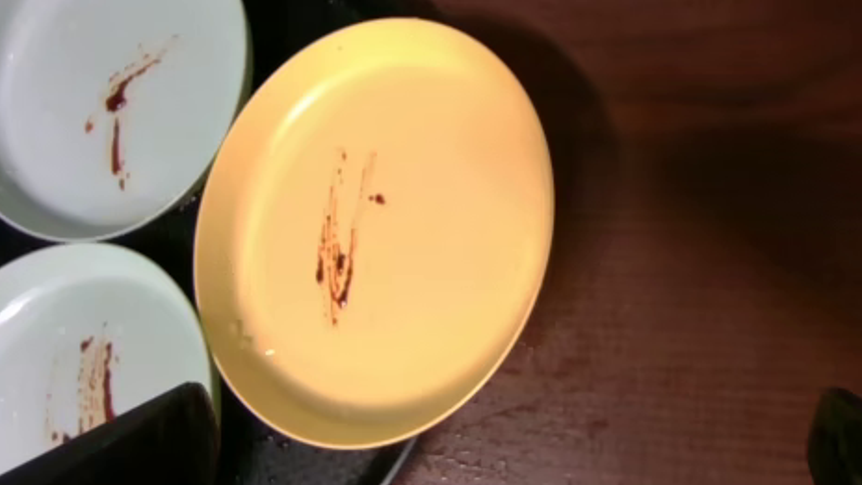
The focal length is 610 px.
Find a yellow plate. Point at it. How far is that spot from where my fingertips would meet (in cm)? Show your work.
Where the fingertips would meet: pixel (504, 442), depth: about 9.5 cm
Yellow plate: pixel (372, 233), depth: about 28.1 cm
Forward = object depth - fingertip depth = 28.1 - 9.5 = 18.6 cm
Right of the fingertips: about -6.2 cm
Down from the fingertips: about -2.9 cm
Straight-line distance = sqrt(forward^2 + right^2 + down^2) = sqrt(18.6^2 + (-6.2)^2 + (-2.9)^2) = 19.8 cm
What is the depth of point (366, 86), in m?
0.290
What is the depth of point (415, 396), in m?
0.251
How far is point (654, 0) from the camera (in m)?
0.290
